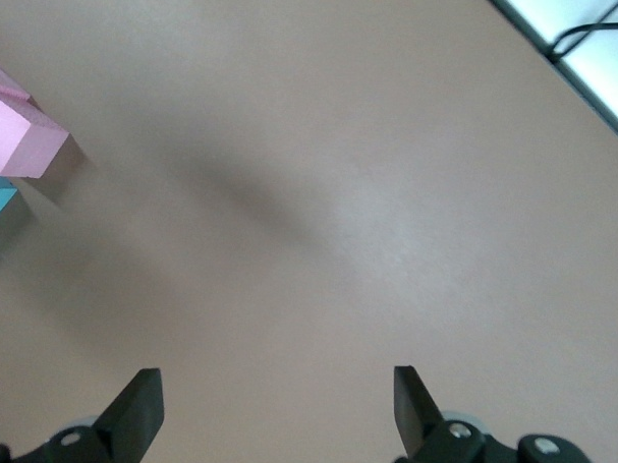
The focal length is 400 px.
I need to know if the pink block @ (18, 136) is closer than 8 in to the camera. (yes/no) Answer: no
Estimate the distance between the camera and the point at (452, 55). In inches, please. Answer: 16.1 in
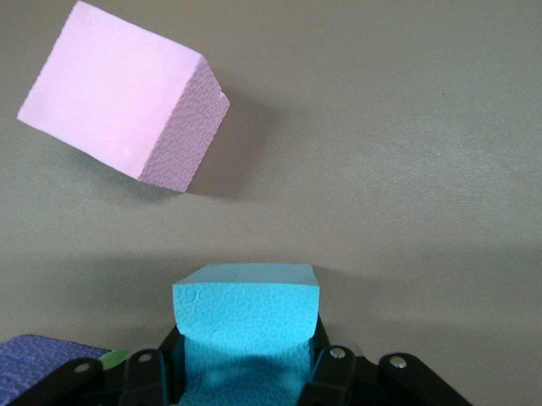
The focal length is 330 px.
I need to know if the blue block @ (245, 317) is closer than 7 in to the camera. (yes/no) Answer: yes
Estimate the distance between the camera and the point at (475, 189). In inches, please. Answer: 7.1 in
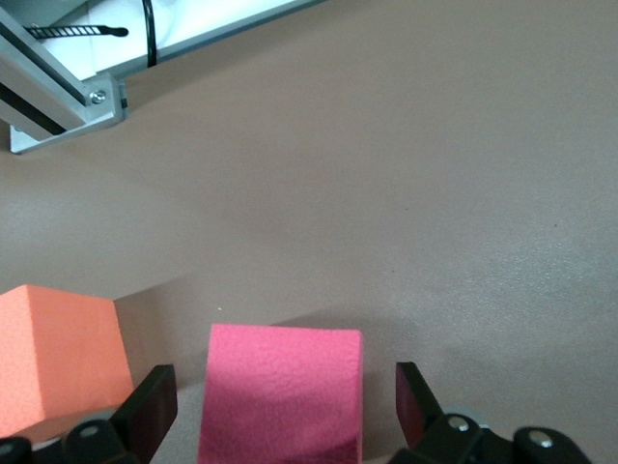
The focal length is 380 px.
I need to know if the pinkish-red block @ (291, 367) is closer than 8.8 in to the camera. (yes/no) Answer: yes
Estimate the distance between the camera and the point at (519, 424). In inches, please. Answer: 6.9 in
